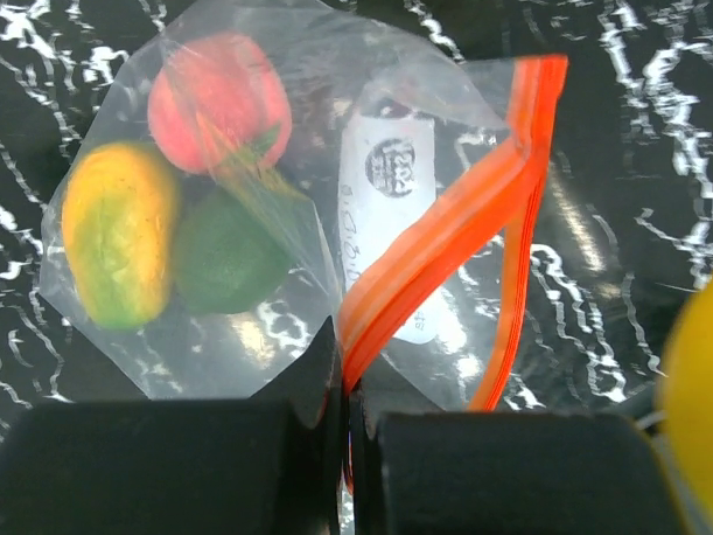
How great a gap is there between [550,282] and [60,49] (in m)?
0.358

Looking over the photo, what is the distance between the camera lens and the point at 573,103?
1.001 feet

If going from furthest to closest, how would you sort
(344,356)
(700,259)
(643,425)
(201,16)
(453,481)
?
(643,425) > (700,259) > (201,16) > (344,356) > (453,481)

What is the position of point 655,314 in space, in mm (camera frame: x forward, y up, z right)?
(335, -35, 221)

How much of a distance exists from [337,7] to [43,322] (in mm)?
288

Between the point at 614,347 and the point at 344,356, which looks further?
the point at 614,347

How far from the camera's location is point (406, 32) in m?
0.290

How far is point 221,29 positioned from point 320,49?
0.067 meters

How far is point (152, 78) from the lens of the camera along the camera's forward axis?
29.2 centimetres

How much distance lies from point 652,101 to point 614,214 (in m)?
0.079

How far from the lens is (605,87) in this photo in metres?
0.304

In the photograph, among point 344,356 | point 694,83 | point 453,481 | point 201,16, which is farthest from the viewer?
point 694,83

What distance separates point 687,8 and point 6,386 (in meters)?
0.529

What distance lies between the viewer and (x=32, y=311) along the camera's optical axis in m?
0.307

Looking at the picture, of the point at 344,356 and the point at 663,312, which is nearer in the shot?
the point at 344,356

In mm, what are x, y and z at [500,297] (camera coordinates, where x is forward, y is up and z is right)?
(324, -21, 102)

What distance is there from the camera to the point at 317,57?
0.302 m

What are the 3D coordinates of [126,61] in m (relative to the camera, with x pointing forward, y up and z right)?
(0.284, 0.130, -0.145)

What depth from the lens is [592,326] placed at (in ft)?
1.095

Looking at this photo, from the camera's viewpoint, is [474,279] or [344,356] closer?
[344,356]

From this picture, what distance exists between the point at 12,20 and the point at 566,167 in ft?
1.203

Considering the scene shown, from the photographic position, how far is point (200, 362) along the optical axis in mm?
332

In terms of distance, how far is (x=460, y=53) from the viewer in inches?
11.62
